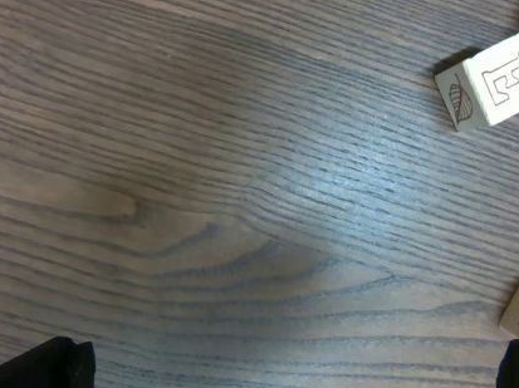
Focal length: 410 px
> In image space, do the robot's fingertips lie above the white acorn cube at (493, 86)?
No.
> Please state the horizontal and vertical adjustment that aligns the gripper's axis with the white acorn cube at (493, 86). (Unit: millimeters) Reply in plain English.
To face the white acorn cube at (493, 86) head-on, the hand should translate 91 mm right and 47 mm up.
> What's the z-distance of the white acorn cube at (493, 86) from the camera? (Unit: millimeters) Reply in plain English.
Seen from the camera, the white acorn cube at (493, 86) lies at a depth of 172 mm.
